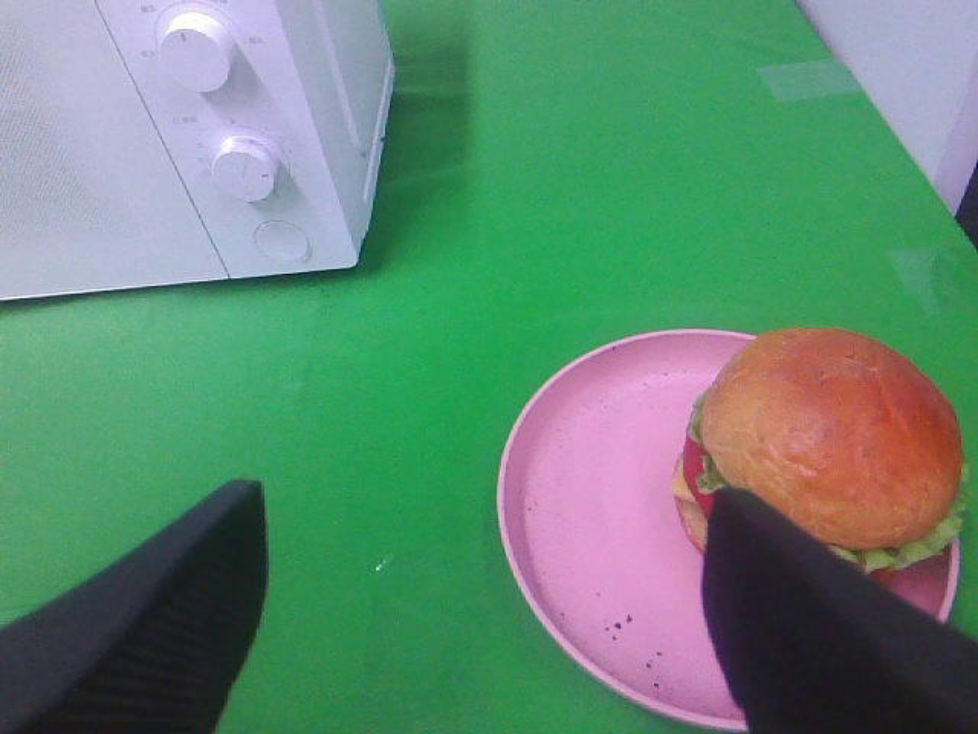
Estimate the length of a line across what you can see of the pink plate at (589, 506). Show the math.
Physical size ≈ 18.8 cm
Opposite edges: (620, 693), (626, 340)
Apparent size = √((626 - 620)² + (693 - 340)²) = 353 px
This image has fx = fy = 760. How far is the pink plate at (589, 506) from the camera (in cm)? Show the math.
Depth = focal length × physical size / apparent size = 760 × 18.8 / 353 = 40.5 cm
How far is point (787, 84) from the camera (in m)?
0.653
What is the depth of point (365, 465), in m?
0.439
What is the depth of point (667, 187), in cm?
57.9
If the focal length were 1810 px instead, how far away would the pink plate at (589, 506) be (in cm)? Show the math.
Depth = focal length × physical size / apparent size = 1810 × 18.8 / 353 = 96.4 cm
